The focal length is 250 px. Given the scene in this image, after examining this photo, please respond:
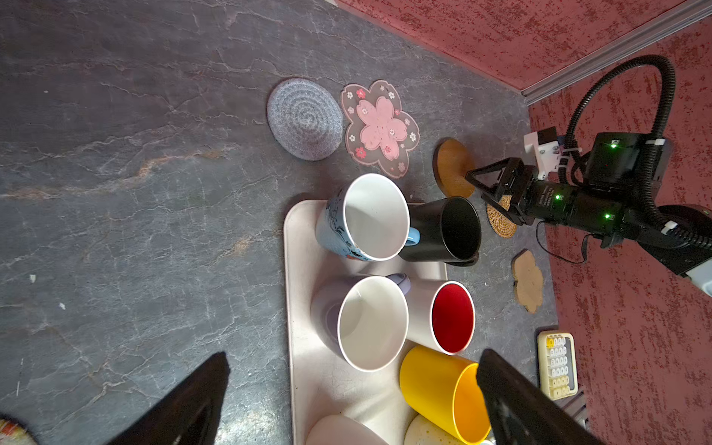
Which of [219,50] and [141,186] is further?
[219,50]

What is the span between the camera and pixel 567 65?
63.0 centimetres

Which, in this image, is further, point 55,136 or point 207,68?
point 207,68

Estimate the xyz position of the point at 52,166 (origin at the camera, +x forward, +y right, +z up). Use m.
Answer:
(0.214, -0.261, 0.045)

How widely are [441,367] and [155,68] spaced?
0.451m

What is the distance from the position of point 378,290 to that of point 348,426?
135 millimetres

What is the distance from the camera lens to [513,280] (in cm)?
55.2

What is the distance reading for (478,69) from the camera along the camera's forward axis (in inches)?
23.32

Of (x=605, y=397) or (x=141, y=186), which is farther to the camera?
(x=605, y=397)

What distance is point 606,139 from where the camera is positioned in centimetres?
33.0

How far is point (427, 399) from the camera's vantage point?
1.027 ft

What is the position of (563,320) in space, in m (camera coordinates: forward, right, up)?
(0.676, 0.547, -0.242)

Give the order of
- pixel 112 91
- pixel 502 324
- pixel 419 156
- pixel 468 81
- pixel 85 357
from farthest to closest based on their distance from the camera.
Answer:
pixel 468 81, pixel 502 324, pixel 419 156, pixel 112 91, pixel 85 357

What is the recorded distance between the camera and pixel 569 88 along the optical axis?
660mm

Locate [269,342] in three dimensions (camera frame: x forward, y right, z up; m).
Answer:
(0.286, -0.097, -0.127)

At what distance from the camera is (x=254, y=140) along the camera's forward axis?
0.303 m

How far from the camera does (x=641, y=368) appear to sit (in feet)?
1.835

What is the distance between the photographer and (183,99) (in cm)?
27.0

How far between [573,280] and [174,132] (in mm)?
875

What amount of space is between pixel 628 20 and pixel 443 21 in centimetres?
38.9

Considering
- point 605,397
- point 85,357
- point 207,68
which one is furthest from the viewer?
point 605,397

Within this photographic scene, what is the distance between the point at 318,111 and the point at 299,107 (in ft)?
0.087

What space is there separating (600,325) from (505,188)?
50.0 centimetres
